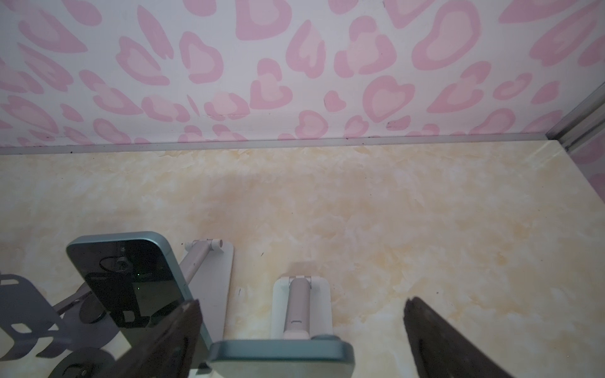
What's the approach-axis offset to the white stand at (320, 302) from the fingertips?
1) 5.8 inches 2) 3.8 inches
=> 2)
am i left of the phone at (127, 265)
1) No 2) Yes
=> 1)
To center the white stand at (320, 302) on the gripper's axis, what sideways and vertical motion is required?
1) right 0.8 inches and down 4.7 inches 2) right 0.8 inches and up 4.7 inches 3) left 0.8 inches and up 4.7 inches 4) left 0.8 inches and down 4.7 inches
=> 1)
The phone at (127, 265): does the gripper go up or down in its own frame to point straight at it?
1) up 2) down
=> 2)
